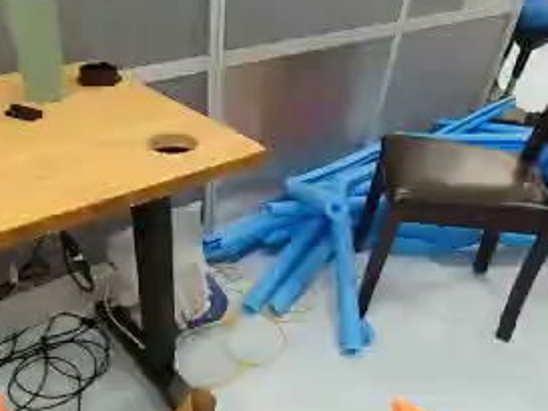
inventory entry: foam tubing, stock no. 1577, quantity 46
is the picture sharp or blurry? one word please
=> blurry
Is the camera more than 3 m away from the point at [458, 187]? Answer in JSON.
=> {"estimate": false}
Is it more than 2 m from the camera to the point at [153, 285]? Answer in JSON.
=> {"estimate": false}
Please tell me the depth of the spot at pixel [288, 157] as seen from the camera. Report lengths in metres. Answer in JSON.
=> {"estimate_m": 1.82}
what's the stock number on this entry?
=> stock no. 1577
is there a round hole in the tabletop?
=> yes, there is
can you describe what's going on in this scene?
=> a wooden-topped table stands on the left with tangled black cables on the floor beneath it. a heap of blue tubes is piled against a grey partition, with a dark chair on the right. the floor is pale, and there are some thin yellowish loops of cord lying on it.
